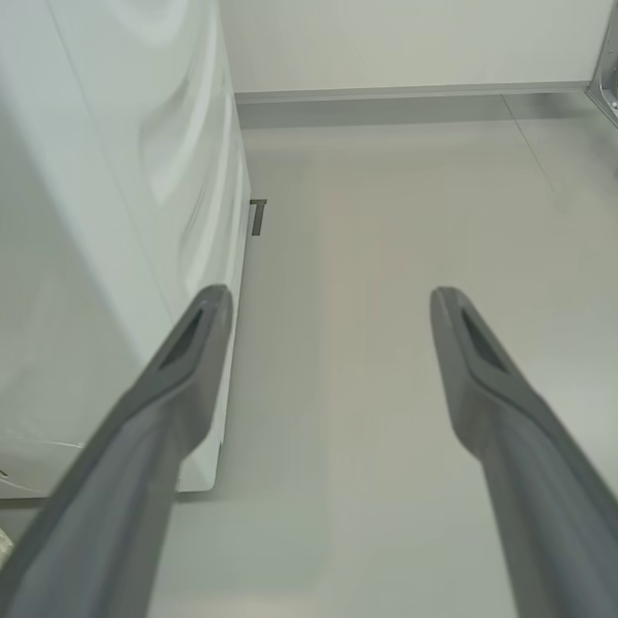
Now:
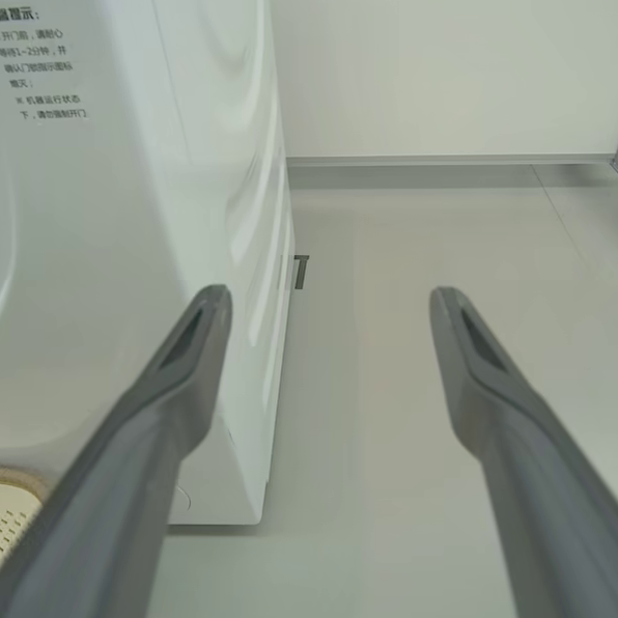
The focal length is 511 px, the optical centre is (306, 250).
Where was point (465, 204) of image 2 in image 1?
[432, 140]
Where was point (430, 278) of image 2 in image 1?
[400, 225]
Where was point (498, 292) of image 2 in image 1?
[467, 231]
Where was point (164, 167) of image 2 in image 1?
[20, 64]
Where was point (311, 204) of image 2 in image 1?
[265, 144]
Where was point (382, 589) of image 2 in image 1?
[346, 550]
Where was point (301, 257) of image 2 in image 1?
[257, 202]
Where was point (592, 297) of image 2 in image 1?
[565, 232]
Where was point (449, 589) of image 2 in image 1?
[418, 546]
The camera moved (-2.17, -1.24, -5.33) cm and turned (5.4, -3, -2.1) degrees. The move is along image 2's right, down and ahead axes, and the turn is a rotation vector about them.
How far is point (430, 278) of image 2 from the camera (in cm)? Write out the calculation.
Match in image 1: (400, 225)
Lens distortion: small
Corrected for the turn = (400, 225) rotated by (-5.4, 3, 2.1) degrees = (428, 277)
Shift in x = 428 − 430 = -2 px, too small to triangulate
Depth ≈ 73.3 cm
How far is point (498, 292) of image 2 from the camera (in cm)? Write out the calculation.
Match in image 1: (467, 231)
Lens distortion: small
Corrected for the turn = (467, 231) rotated by (-5.4, 3, 2.1) degrees = (497, 286)
Shift in y = 286 − 292 = -6 px, too small to triangulate
Depth ≈ 70.6 cm
